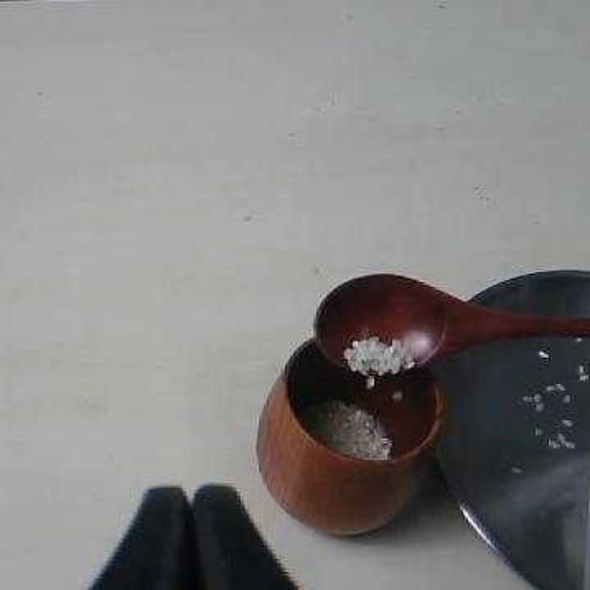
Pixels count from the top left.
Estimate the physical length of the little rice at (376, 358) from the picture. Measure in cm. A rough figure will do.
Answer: 3 cm
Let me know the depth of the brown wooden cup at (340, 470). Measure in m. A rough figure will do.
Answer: 0.33 m
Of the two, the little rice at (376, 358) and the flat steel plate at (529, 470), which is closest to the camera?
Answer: the little rice
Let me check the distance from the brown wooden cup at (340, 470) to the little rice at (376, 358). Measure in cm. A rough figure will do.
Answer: 5 cm
